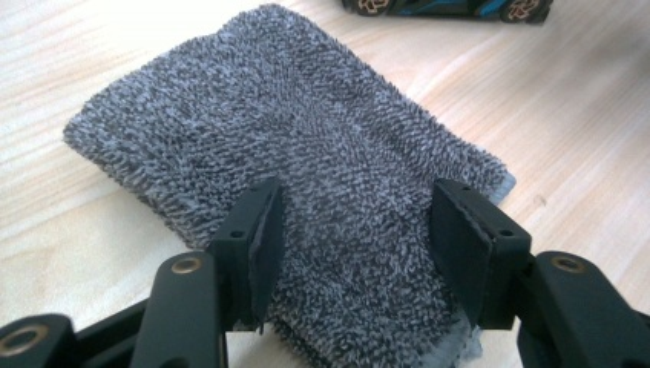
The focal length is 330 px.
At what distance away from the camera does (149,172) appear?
0.088 m

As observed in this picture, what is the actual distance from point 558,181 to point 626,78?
0.304 ft

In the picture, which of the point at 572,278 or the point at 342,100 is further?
the point at 342,100

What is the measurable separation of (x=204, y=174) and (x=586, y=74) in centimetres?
21.2

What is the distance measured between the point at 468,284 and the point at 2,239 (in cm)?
15.1

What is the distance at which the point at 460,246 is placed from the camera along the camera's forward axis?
79 millimetres

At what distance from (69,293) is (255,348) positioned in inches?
2.61

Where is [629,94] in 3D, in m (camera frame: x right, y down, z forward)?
(0.168, -0.050, 0.183)

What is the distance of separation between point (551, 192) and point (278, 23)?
0.455ft

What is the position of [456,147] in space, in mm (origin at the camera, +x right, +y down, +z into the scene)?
(44, -12, 113)

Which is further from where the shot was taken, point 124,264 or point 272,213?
point 124,264

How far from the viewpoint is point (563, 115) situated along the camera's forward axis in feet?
0.560

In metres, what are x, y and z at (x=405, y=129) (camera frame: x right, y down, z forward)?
(0.026, -0.018, 0.110)

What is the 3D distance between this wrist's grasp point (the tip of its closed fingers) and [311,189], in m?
0.022

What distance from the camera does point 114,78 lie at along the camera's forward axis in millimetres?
148

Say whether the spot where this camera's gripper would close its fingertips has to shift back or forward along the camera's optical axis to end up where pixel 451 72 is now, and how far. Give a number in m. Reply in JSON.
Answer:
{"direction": "forward", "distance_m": 0.060}

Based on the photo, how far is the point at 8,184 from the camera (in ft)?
0.406

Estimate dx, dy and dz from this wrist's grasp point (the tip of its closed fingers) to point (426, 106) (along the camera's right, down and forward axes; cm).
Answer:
(4.0, -4.5, 4.9)

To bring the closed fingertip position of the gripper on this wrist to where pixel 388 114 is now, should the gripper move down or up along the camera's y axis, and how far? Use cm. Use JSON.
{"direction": "up", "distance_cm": 3.1}

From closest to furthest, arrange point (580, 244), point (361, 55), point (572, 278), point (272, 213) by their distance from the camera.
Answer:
point (572, 278), point (272, 213), point (580, 244), point (361, 55)

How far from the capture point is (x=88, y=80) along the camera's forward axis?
0.147 m

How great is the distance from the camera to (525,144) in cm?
16.0

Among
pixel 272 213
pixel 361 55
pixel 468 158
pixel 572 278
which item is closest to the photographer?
pixel 572 278

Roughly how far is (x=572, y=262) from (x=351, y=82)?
84 mm

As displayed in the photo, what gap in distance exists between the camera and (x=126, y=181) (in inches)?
3.46

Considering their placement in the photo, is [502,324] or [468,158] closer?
[502,324]

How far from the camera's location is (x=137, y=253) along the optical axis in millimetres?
119
